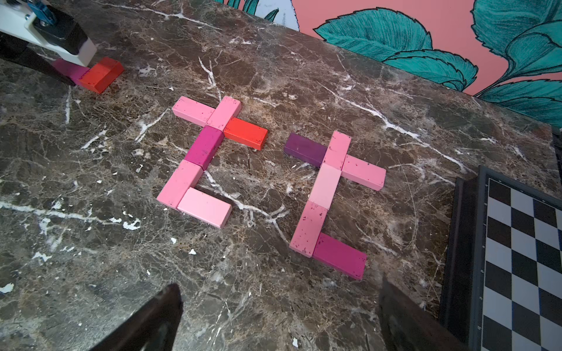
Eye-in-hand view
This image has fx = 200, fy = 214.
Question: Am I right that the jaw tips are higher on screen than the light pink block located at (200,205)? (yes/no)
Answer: No.

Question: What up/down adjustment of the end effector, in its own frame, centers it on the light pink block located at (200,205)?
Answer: 4.9 cm down.

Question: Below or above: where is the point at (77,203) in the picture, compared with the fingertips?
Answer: Above.

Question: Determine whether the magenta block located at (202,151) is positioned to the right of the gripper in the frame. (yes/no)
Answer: No.

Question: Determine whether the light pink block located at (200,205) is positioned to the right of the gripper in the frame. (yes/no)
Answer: No.

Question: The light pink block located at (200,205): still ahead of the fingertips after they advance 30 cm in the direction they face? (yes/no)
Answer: No.

